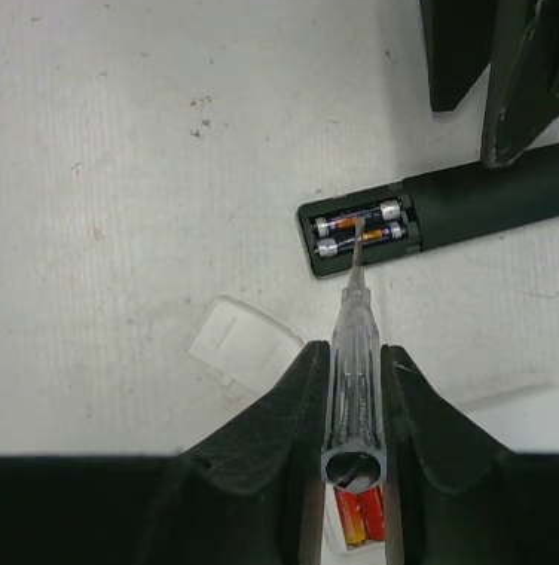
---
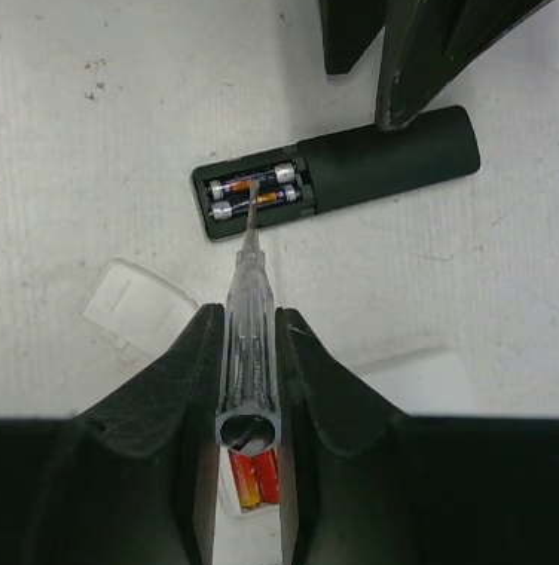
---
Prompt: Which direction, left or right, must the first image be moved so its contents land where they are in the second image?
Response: left

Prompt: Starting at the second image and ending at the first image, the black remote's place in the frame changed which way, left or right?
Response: right

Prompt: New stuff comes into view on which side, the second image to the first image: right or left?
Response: left

